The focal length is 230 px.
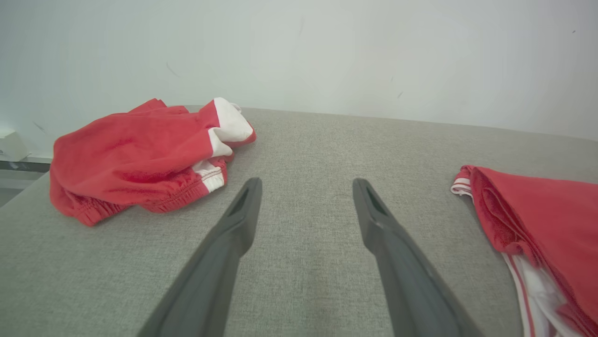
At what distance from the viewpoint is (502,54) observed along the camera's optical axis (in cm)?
51.9

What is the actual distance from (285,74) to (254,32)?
112 millimetres

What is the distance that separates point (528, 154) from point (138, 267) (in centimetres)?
52.3

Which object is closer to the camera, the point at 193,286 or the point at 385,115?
the point at 193,286

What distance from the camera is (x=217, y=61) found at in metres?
0.54

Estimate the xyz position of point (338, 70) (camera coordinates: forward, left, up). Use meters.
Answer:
(0.552, -0.097, 0.263)

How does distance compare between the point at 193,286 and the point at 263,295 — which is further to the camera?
the point at 263,295

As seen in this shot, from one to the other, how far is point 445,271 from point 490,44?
1.995ft

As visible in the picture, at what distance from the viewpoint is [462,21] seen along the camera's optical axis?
1.594 ft

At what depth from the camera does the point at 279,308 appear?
156mm

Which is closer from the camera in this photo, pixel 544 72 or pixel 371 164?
pixel 371 164

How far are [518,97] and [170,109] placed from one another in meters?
0.82

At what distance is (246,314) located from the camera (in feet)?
0.50

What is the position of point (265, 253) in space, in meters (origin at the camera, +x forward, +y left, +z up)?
(0.184, 0.027, -0.061)

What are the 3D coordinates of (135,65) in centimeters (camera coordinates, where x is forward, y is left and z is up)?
(55.0, 40.8, 28.1)

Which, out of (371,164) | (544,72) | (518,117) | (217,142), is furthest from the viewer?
(518,117)

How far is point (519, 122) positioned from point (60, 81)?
1.27m

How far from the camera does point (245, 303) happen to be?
157mm

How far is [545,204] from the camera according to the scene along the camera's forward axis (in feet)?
0.69

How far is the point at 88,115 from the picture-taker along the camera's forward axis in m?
0.63

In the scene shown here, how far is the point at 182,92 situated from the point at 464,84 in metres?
0.73

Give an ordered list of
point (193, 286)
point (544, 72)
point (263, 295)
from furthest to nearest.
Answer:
point (544, 72) → point (263, 295) → point (193, 286)

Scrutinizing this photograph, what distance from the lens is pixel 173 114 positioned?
307 mm
